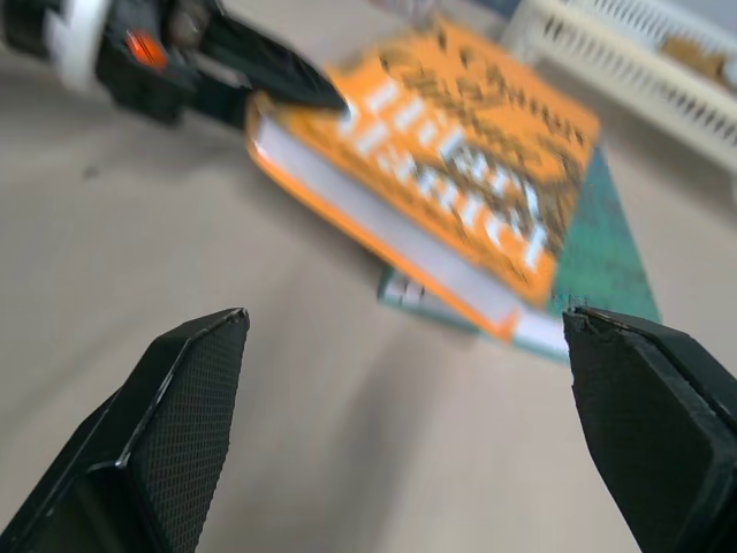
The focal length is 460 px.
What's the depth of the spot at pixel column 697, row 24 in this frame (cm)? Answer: 53.9 centimetres
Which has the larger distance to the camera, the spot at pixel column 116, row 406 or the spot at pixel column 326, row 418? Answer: The spot at pixel column 326, row 418
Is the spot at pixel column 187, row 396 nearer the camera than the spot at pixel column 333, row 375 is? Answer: Yes
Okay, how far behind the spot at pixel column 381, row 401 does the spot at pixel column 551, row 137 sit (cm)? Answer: 8.2 centimetres
